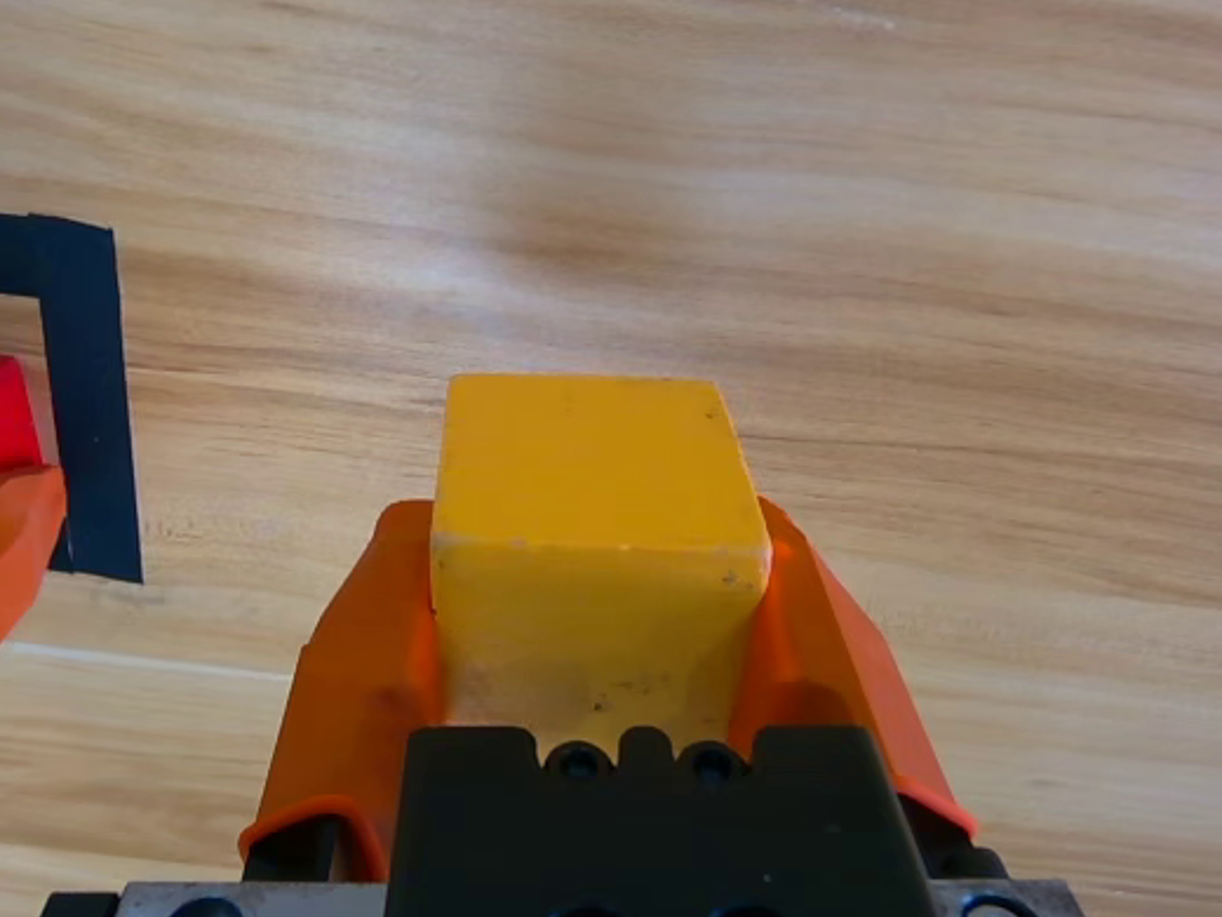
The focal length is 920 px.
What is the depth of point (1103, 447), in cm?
23.5
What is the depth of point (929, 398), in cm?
23.0
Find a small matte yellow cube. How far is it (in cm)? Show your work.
Location: (600, 544)
Endpoints: (432, 562), (766, 569)
Size in pixels = sqrt((766 - 432)^2 + (569 - 562)^2) = 334 px
Actual size: about 4.3 cm
Distance = focal length * actual size / size in pixels = 920 * 4.3 / 334 = 11.8 cm
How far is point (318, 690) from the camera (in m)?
0.107
